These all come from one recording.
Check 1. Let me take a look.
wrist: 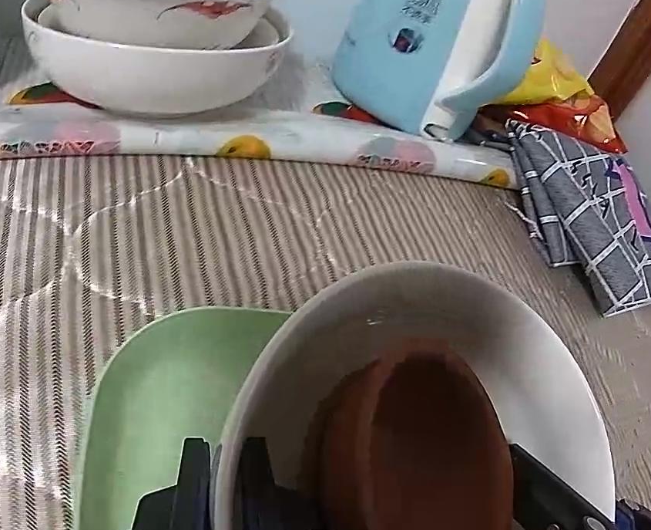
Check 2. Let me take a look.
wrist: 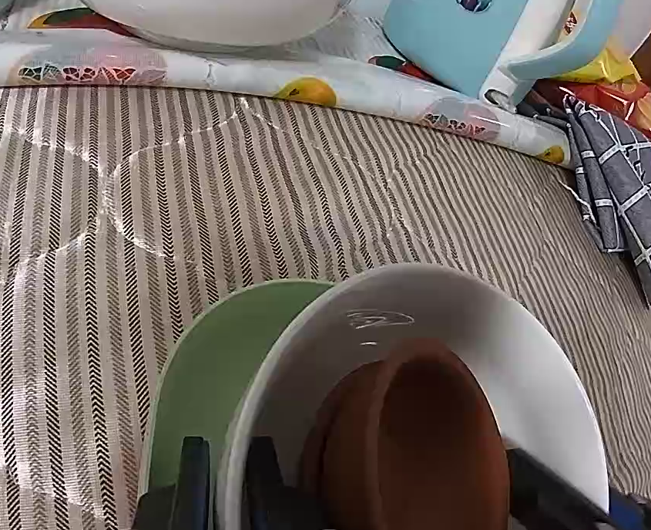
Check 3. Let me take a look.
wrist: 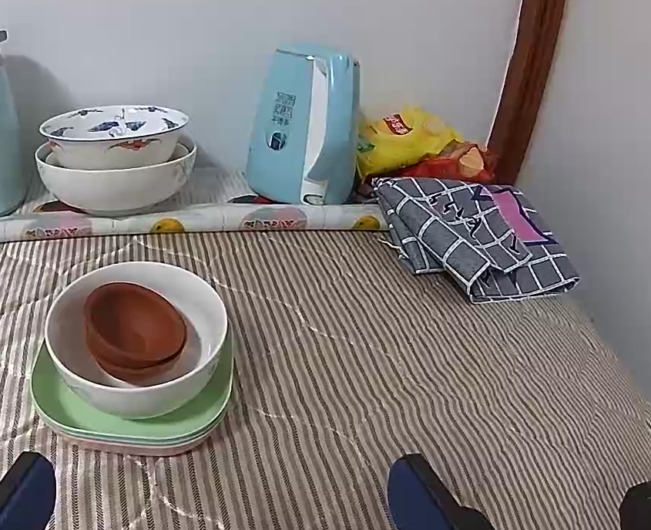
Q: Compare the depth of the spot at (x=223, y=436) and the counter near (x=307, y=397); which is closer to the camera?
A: the spot at (x=223, y=436)
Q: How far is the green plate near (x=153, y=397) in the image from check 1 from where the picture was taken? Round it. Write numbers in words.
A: eighteen centimetres
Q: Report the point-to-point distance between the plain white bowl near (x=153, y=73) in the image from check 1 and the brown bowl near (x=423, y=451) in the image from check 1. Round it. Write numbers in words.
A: twenty-four centimetres
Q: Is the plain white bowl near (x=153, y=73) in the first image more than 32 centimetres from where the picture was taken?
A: no
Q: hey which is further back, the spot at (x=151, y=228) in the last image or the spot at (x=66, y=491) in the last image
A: the spot at (x=151, y=228) in the last image
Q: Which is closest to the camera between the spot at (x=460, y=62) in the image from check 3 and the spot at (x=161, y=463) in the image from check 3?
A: the spot at (x=161, y=463) in the image from check 3
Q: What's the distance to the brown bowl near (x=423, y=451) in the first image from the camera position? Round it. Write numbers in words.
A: twelve centimetres
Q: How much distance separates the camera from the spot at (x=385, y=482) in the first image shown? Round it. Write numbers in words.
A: eleven centimetres
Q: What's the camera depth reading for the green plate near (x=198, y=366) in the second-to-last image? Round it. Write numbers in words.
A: twelve centimetres
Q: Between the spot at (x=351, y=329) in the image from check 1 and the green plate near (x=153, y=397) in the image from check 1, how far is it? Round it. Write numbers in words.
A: ten centimetres
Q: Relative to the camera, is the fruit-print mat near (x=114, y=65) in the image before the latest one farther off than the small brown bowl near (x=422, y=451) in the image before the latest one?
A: yes
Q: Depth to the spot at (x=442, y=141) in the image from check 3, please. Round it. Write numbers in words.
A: sixty-nine centimetres
